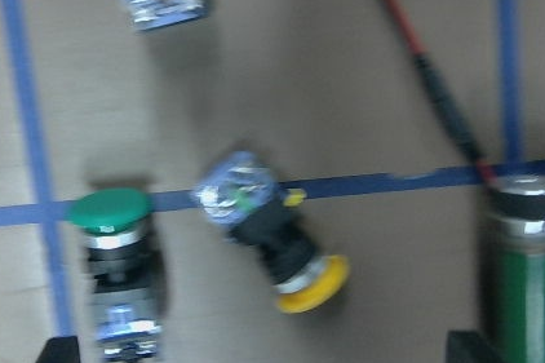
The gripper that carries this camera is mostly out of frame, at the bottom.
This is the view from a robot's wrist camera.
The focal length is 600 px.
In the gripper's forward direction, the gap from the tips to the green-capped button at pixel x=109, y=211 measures 11.1 centimeters.
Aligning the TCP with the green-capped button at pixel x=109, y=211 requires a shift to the left.
